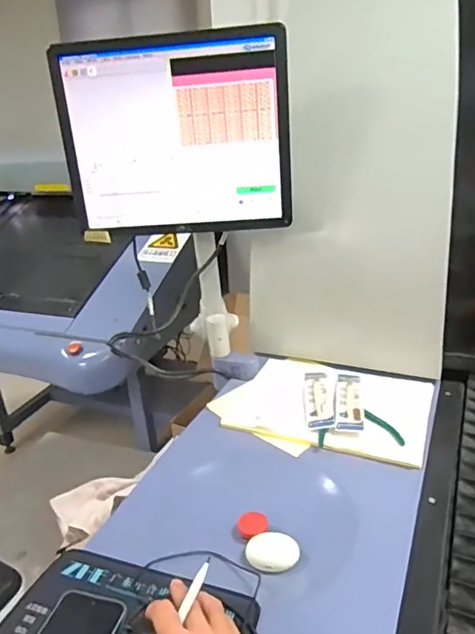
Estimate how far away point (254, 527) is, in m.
0.644
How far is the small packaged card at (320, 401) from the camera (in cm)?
86.2
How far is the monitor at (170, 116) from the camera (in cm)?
81.9
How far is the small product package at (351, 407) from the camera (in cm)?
83.8
